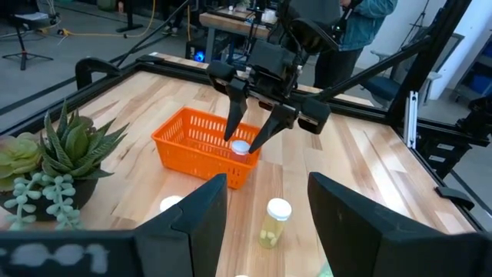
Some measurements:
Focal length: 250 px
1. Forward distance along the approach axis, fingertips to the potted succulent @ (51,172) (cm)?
11.2 centimetres
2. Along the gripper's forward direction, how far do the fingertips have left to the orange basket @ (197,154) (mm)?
217 millimetres
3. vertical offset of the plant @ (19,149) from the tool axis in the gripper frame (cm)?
3.8 centimetres down
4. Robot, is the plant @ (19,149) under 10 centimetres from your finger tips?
nope
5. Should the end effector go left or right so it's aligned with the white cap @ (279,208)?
right
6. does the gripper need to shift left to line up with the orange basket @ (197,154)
yep
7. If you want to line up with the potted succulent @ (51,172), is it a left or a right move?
left
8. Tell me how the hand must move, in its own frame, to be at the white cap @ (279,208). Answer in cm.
2.4 centimetres to the right, 10.8 centimetres down, 13.4 centimetres forward
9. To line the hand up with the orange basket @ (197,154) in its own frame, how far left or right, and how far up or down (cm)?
8.0 centimetres to the left, 7.8 centimetres down
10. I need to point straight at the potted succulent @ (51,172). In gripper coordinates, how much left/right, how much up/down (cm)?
19.6 centimetres to the left, 5.3 centimetres down
